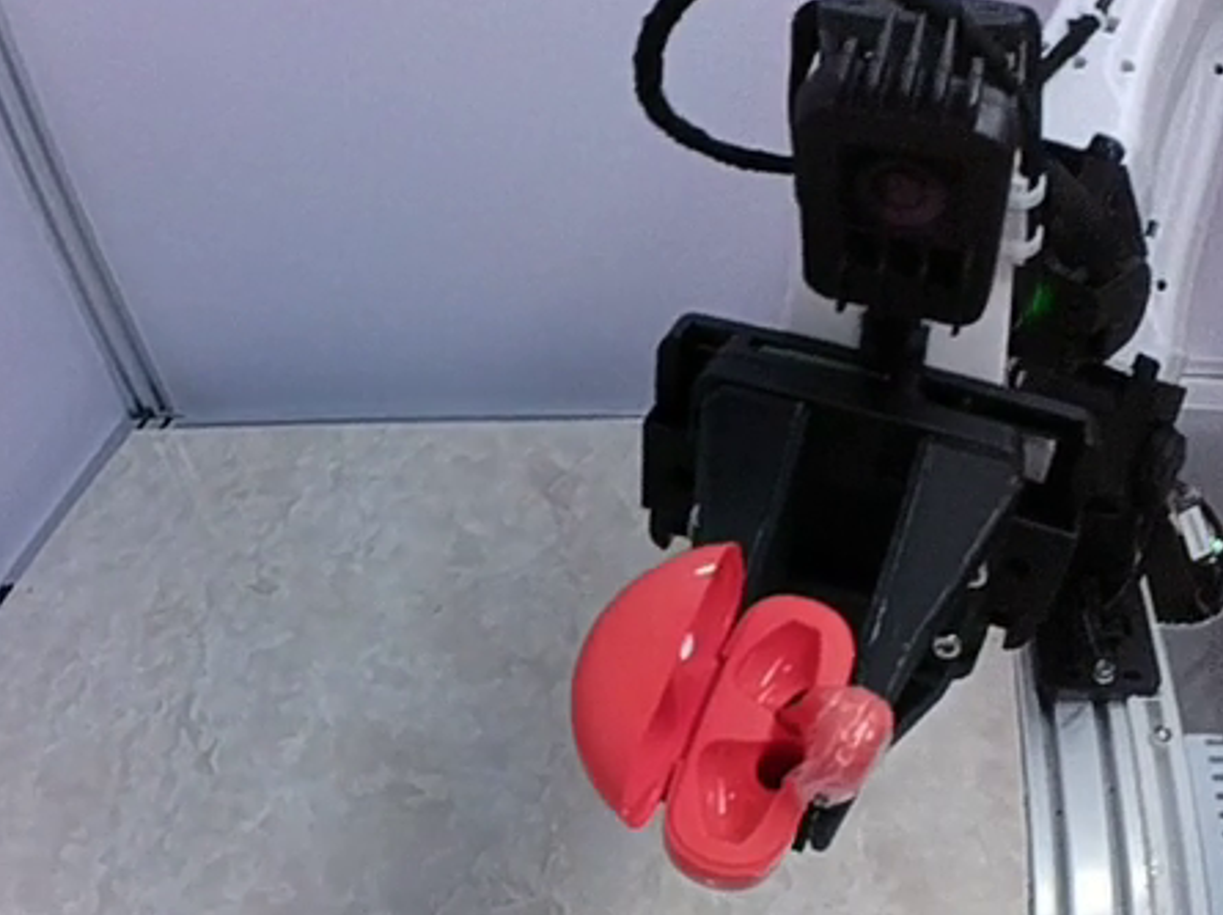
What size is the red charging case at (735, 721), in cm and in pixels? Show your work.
Physical size ≈ 4.2 cm
Opposite edges: (614, 600), (812, 798)
Size in pixels = sqrt((812 - 614)^2 + (798 - 600)^2) = 280 px
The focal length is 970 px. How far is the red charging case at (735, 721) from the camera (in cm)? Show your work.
Distance = focal length * physical size / size in pixels = 970 * 4.2 / 280 = 14.6 cm
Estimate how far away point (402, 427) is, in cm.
74.3
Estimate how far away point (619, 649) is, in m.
0.141
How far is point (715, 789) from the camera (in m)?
0.144
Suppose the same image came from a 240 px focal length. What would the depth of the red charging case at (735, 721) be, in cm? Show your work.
Distance = focal length * physical size / size in pixels = 240 * 4.2 / 280 = 3.6 cm
